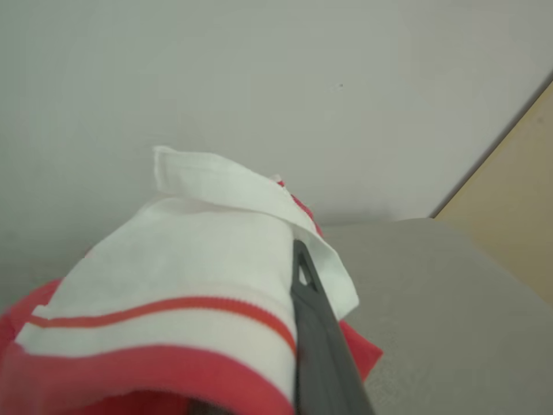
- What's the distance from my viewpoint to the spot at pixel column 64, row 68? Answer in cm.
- 24.3 centimeters
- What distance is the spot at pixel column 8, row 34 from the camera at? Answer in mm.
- 215 millimeters
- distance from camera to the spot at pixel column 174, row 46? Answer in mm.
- 268 millimeters
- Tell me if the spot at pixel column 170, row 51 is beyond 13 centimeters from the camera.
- yep
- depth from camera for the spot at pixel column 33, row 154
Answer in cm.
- 27.3 centimeters
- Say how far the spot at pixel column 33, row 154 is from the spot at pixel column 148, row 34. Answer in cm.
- 15.9 centimeters
